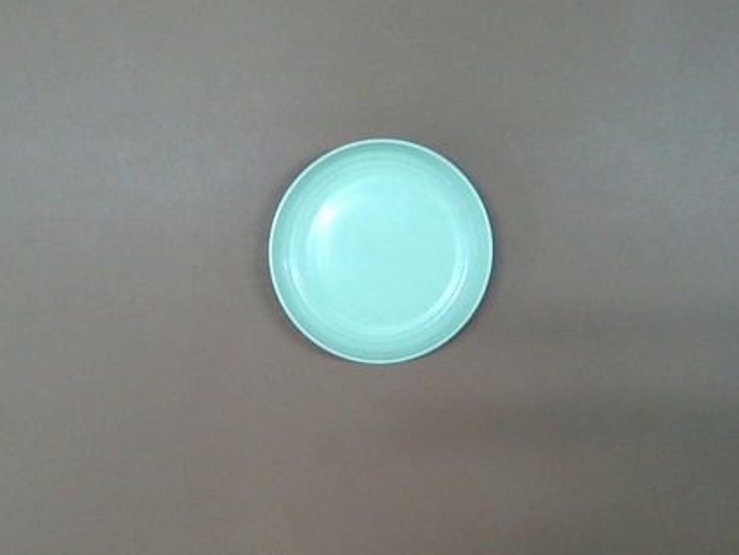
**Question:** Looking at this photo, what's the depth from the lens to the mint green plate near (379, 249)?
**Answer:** Looks like 61.9 cm.

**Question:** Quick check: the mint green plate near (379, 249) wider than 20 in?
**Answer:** no

